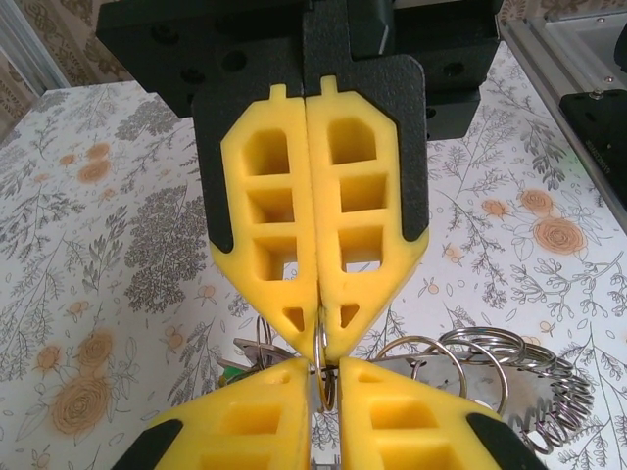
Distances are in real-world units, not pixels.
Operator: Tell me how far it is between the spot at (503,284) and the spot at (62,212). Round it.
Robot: Close to 45 centimetres.
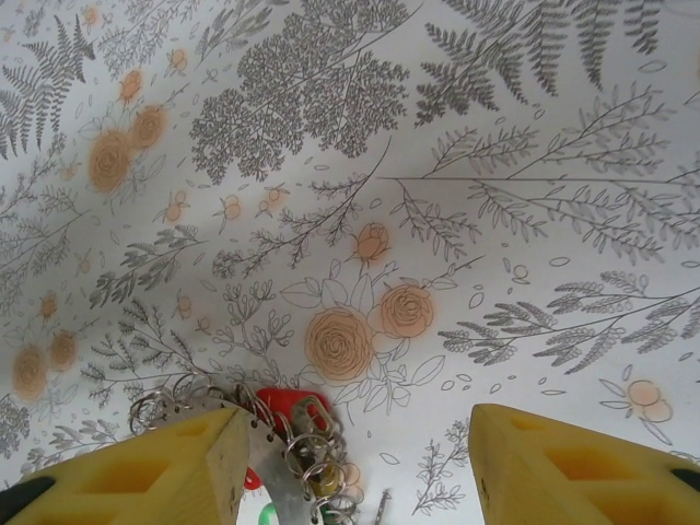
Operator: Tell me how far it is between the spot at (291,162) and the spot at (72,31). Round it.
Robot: Close to 24 centimetres.
